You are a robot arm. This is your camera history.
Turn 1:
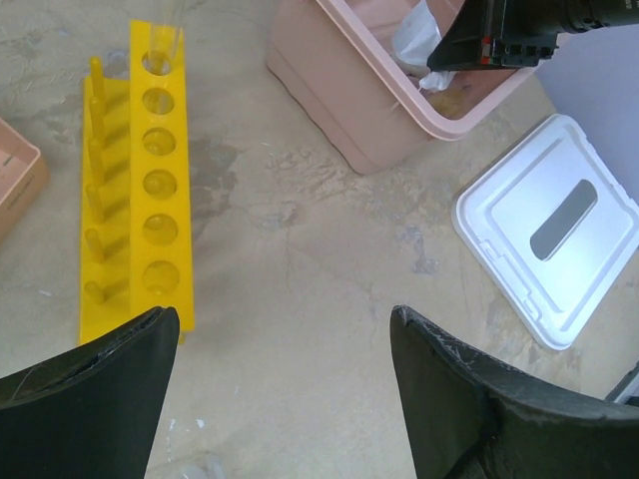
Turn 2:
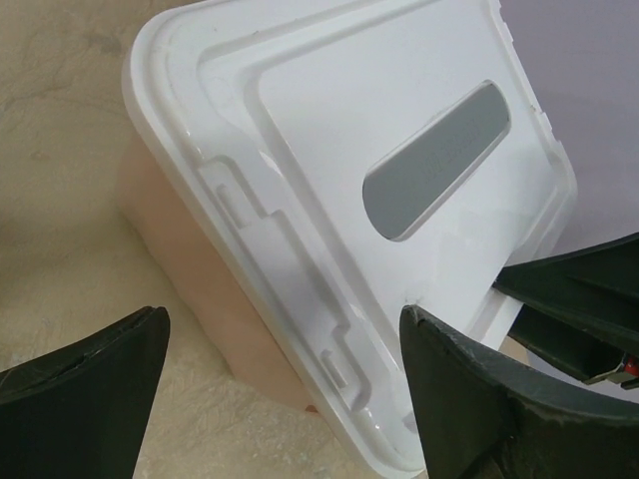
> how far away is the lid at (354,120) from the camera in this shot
The range from the camera to the lid at (354,120) is 18.9 cm.
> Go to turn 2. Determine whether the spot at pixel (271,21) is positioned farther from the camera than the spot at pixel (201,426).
no
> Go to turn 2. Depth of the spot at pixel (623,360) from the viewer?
The spot at pixel (623,360) has a depth from the camera of 24.9 cm.
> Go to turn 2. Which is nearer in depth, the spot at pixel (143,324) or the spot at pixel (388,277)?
Of the spot at pixel (143,324) and the spot at pixel (388,277), the one in front from the camera's view is the spot at pixel (143,324).
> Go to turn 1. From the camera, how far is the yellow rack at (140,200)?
Measured from the camera, the yellow rack at (140,200) is 27.5 cm away.
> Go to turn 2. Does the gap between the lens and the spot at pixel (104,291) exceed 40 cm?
no
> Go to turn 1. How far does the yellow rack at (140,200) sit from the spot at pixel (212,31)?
As the crow flies, the spot at pixel (212,31) to the yellow rack at (140,200) is 25.2 cm.
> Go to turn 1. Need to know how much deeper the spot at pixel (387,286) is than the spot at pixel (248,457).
The camera's distance to the spot at pixel (387,286) is greater than its distance to the spot at pixel (248,457) by 9.6 cm.
